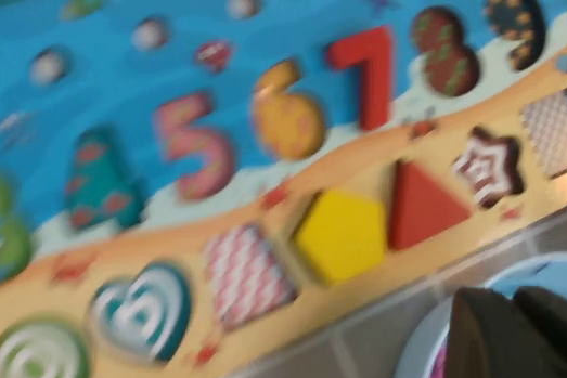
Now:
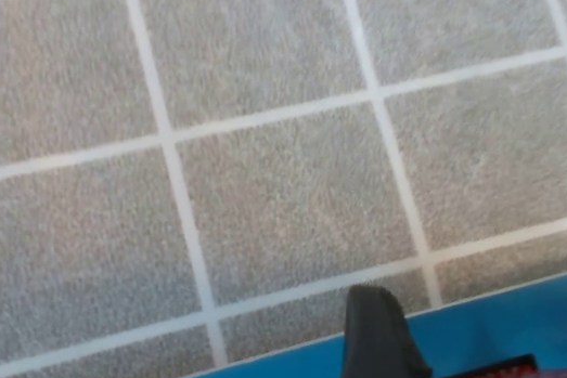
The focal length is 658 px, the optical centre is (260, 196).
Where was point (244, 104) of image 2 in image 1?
out of view
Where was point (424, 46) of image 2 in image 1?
out of view
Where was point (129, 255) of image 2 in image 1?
out of view
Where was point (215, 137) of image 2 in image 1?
out of view
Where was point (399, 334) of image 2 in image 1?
on the gripper
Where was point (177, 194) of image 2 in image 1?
out of view
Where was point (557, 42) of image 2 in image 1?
out of view
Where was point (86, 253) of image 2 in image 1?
out of view
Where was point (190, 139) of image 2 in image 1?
out of view
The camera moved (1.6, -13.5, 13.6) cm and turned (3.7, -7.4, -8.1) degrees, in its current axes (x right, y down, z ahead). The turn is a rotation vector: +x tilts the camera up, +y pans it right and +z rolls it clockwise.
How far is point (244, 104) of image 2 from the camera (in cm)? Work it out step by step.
Same point in image 1: out of view, so can't triangulate
Estimated depth: about 14.4 cm
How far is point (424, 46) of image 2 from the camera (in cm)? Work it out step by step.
Same point in image 1: out of view, so can't triangulate
Estimated depth: about 15.0 cm
